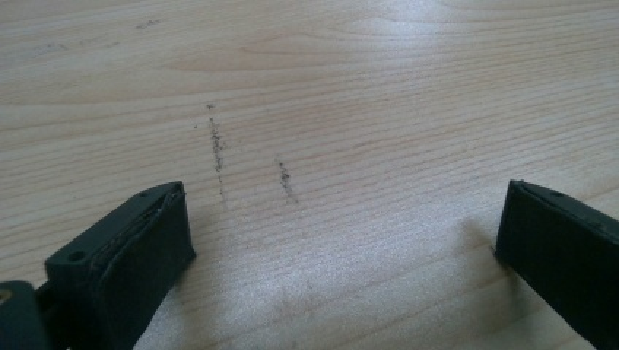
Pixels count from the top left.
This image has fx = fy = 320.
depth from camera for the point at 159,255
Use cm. 7.1
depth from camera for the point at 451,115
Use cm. 11.8
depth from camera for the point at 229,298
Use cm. 9.1
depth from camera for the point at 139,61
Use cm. 13.3
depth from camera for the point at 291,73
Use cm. 12.9
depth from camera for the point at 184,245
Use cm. 8.3
